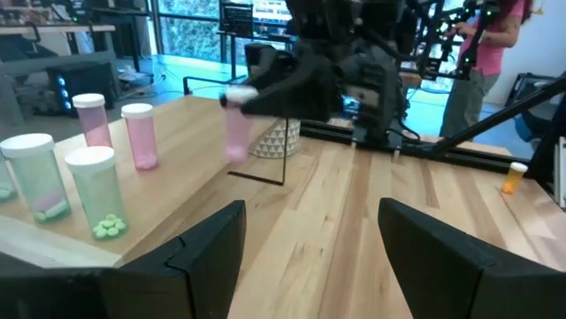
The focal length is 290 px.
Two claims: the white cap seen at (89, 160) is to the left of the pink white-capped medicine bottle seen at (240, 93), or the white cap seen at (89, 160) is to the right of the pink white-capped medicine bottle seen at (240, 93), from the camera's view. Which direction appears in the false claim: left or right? right
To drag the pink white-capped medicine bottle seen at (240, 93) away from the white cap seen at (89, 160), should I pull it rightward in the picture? yes
